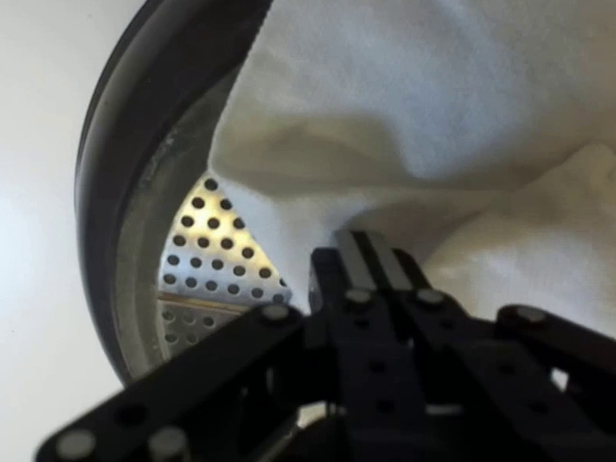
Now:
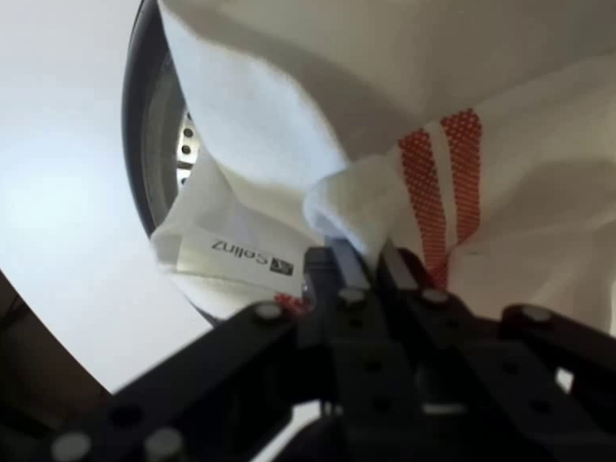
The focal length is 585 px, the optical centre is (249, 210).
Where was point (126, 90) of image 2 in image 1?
[87, 201]
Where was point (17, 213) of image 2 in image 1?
out of view
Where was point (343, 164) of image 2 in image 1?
hidden
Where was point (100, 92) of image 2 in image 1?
[43, 185]
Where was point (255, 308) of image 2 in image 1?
on the gripper
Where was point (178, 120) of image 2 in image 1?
[161, 249]
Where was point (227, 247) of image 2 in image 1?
hidden
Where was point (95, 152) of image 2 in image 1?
[37, 253]
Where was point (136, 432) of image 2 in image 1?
on the gripper
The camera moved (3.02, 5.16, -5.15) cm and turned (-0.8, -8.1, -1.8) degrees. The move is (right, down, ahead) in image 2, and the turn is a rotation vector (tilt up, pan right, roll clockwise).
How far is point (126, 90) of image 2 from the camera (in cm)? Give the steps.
In image 1: (87, 201)
Lens distortion: small
Corrected for the turn = (87, 201) rotated by (0.8, 8.1, 1.8) degrees = (174, 190)
Shift in y = 190 - 90 = 100 px
Pixels from centre = 190 - 210 = -20 px
Depth = (focal length × move down - pixels from centre × move ahead) / shift = (585 × 5.16 - (-20) × (-5.15)) / 100 = (3018.6 - 103) / 100 = 2915.6 / 100 = 29.2 cm
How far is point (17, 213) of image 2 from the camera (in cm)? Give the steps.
In image 1: out of view, so can't triangulate
Depth ≈ 40.8 cm
